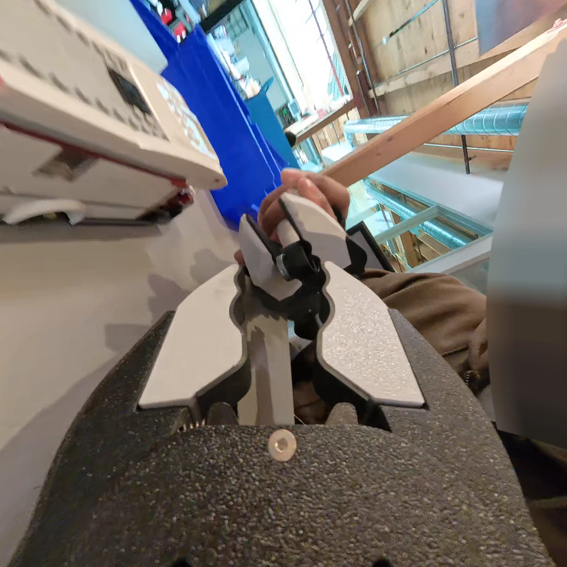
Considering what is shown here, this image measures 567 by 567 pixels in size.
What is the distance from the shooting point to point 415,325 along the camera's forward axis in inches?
13.78

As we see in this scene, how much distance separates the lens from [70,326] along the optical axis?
11.8 cm

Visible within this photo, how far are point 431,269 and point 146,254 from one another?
2703 mm

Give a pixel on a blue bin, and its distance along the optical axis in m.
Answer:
(221, 138), 0.363 m

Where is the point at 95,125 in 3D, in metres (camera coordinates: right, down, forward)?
(-0.069, -0.058, 0.087)

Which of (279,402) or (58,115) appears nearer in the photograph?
(58,115)

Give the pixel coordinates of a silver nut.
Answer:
(280,264)

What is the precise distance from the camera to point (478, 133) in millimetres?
2206

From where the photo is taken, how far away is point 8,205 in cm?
10.3

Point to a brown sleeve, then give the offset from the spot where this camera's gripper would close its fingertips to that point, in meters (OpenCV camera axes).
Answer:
(429, 306), offset (0.219, 0.045, 0.212)

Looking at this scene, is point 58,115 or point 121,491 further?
point 58,115

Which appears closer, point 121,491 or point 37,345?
point 121,491

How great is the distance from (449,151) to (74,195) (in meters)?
5.044

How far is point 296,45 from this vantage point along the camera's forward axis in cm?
488.9

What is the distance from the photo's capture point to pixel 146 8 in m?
0.573

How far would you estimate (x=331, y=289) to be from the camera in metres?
0.104

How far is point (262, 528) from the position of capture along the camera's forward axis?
1.55 inches

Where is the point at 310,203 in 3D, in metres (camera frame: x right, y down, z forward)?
(0.015, -0.044, 0.132)

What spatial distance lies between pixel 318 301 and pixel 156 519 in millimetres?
193

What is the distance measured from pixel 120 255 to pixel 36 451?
11.3 cm
